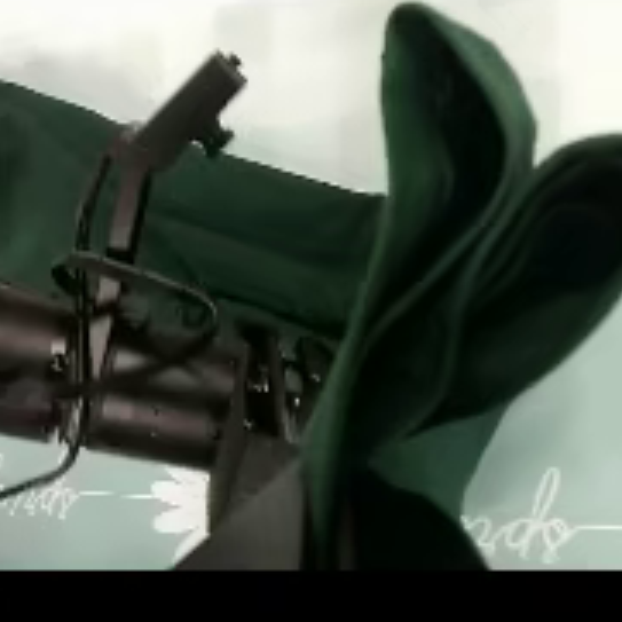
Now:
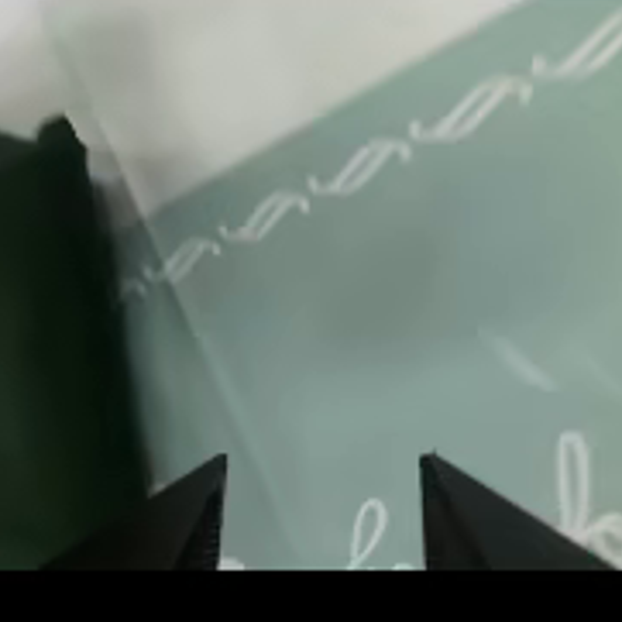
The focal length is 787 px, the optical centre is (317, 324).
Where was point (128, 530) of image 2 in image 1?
on the gripper
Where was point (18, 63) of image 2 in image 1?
[293, 128]
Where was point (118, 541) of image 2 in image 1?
on the gripper
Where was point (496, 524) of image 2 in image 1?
on the gripper
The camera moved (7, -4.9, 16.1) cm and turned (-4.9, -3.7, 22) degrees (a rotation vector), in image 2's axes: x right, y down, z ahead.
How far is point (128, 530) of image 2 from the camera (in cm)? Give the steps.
In image 1: it moves with the camera, so can't triangulate
Depth by eye ~ 14.5 cm
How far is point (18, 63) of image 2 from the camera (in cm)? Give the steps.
In image 1: (293, 128)
Lens distortion: small
Without the rotation = (293, 128) rotated by (4.9, 3.7, -22) degrees = (256, 71)
Disparity in x = 256 - 18 = 238 px
Pixels from centre = 256 - 317 = -61 px
Depth = (focal length * move right - pixels from centre * move ahead) / disparity = (787 * 7 - (-61) * 16.1) / 238 = (5509 - (-982.1)) / 238 = 6491.1 / 238 = 27.3 cm
